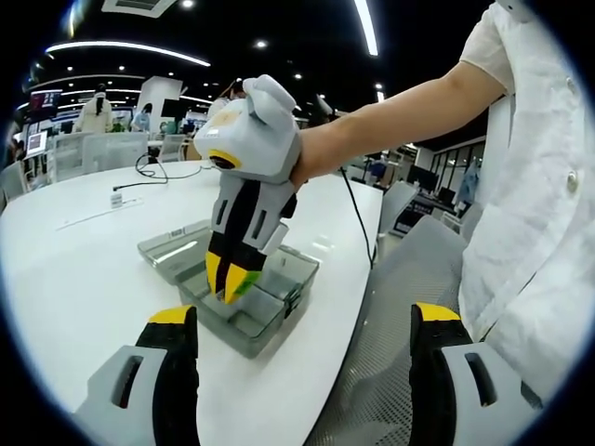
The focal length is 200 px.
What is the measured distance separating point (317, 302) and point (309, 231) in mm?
245

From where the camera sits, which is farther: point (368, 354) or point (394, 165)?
point (394, 165)

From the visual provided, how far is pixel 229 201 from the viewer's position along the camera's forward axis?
18.6cm

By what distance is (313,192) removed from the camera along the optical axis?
0.927 metres

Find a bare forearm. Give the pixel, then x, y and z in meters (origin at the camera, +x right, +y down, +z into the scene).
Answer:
(400, 115), at (0.113, -0.123, 0.181)

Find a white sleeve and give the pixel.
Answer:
(489,52)

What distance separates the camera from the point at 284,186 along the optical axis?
16.7cm

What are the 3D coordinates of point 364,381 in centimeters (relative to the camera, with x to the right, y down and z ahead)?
(6.6, 16.6, 14.5)

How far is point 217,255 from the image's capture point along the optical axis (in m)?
0.178

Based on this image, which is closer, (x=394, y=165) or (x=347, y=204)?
(x=347, y=204)

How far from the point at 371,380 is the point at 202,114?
6.148 m

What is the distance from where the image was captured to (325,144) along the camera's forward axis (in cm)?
18.6

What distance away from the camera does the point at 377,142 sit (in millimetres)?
203

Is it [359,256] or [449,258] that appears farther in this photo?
[359,256]

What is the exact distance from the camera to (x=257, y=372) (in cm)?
14.8

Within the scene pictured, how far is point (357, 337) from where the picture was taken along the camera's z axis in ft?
0.733

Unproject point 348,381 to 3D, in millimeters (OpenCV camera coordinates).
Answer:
(51, 174, 157)

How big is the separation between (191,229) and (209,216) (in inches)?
5.12

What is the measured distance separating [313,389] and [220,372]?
92mm
